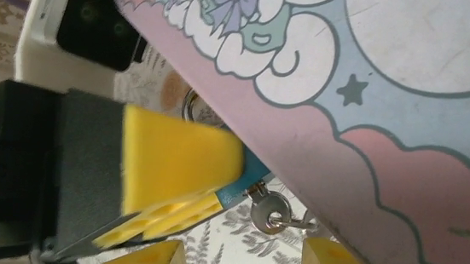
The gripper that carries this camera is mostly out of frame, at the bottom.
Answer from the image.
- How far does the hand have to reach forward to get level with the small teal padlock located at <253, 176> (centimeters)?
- About 2.3 cm
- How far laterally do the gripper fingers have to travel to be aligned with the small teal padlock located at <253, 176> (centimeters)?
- Right by 0.3 cm
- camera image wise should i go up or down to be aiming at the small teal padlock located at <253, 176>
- Up
